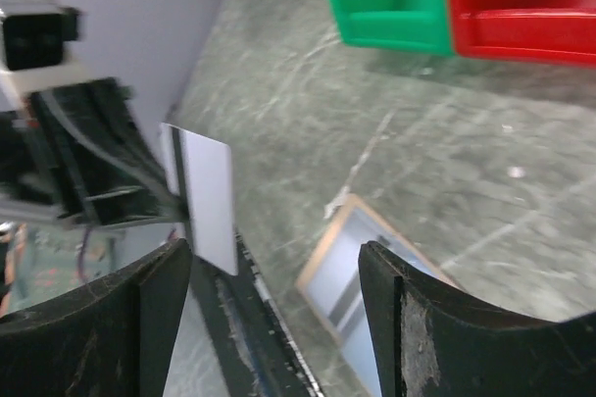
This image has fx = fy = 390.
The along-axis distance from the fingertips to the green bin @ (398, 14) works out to 19.6 cm.
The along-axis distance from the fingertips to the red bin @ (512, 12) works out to 12.8 cm.
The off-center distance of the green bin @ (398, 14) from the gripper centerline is 8.1 cm right.
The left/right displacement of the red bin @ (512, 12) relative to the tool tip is 12.3 cm right.
